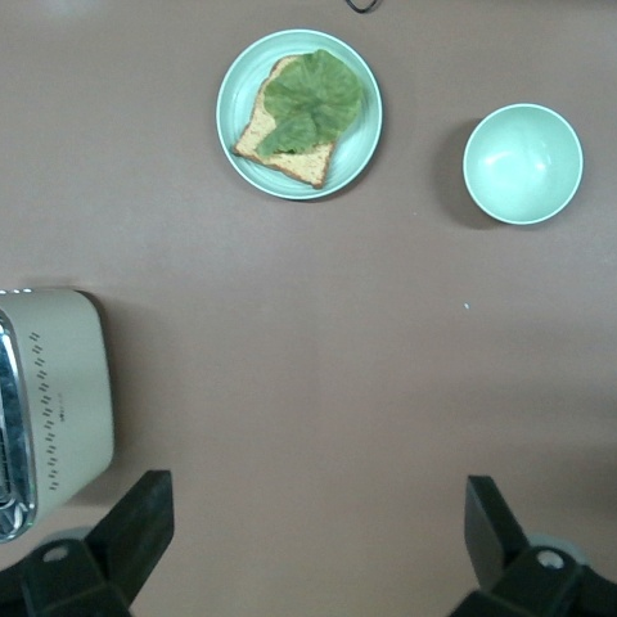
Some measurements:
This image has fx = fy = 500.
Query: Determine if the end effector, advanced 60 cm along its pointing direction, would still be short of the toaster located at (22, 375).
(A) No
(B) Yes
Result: (A) No
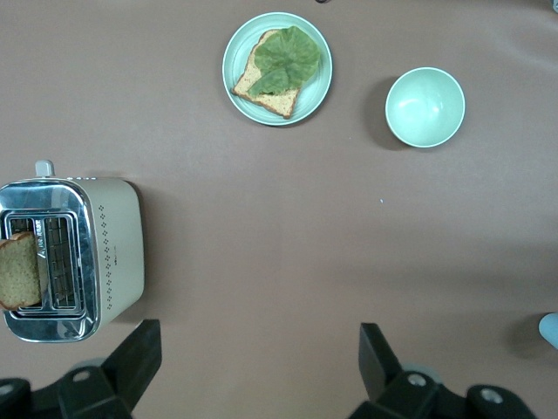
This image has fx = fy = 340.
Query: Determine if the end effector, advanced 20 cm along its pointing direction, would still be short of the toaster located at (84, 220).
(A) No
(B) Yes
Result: (B) Yes
